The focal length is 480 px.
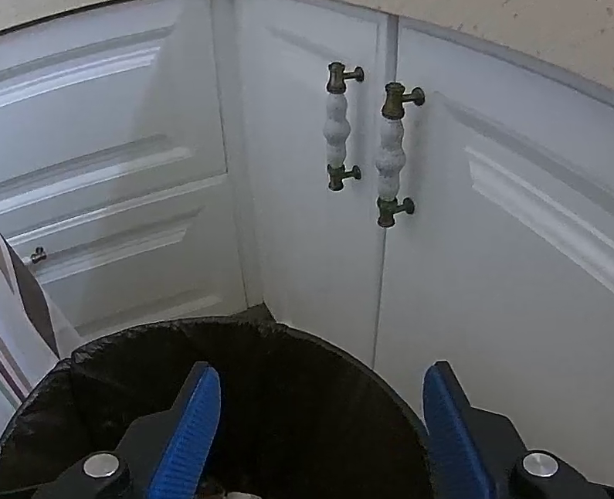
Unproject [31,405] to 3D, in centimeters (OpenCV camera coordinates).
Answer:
(-18.1, 10.0, 26.2)

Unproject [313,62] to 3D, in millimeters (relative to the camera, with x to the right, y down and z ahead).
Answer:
(6, -187, 451)

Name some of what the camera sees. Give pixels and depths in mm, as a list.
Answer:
- round black-lined trash bin (245,344): 327 mm
- white cabinet doors (592,252): 222 mm

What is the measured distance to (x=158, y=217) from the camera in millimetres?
769

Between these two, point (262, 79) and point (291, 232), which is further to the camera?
point (291, 232)

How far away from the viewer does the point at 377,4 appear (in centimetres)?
29.0

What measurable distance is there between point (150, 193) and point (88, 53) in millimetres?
251

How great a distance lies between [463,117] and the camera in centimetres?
28.8

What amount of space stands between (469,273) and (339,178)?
0.496 ft

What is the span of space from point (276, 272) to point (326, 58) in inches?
17.41

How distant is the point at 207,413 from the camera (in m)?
0.107

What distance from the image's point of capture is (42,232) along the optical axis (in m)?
0.683

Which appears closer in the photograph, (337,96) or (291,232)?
(337,96)

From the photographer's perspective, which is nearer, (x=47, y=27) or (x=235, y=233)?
(x=47, y=27)

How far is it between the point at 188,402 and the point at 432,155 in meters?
0.278

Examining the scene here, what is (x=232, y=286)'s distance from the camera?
0.918m

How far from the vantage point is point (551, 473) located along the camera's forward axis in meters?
0.070

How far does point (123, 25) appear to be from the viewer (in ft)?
1.873
